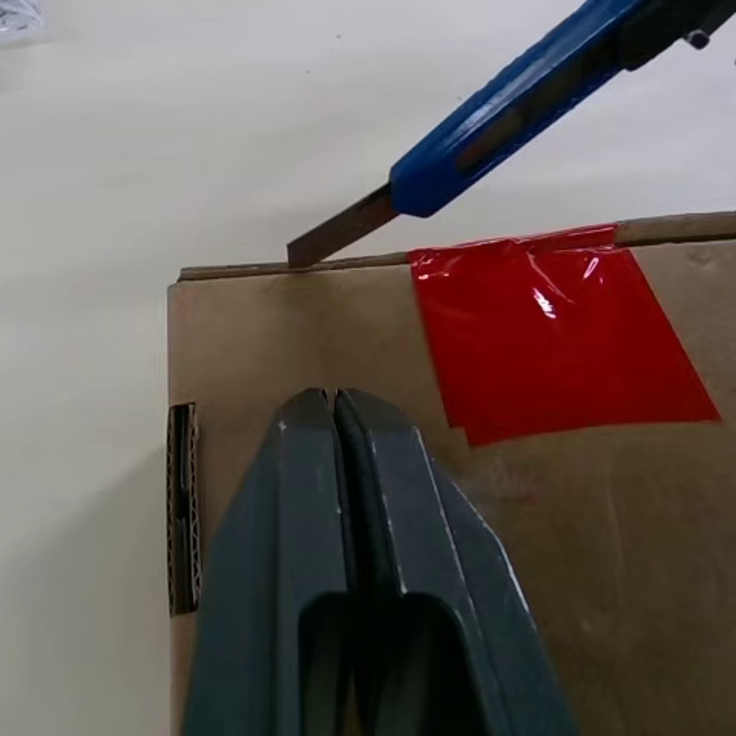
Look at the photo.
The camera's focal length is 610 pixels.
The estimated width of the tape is 4.6 cm.
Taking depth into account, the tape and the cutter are 4.4 cm apart.
